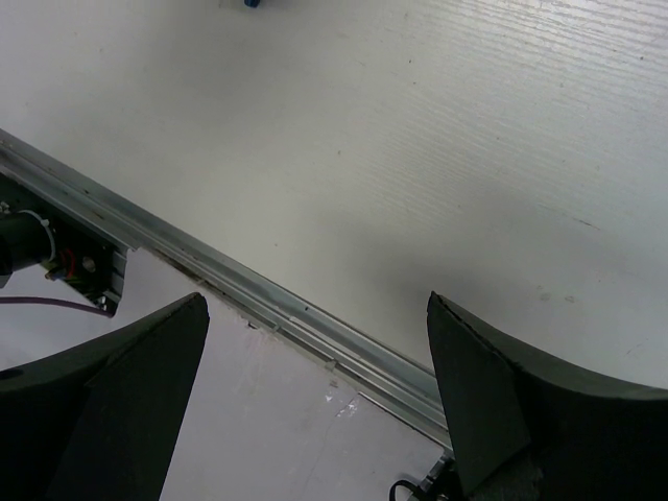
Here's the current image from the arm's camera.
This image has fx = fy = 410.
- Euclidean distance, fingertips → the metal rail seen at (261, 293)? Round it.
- About 26 cm
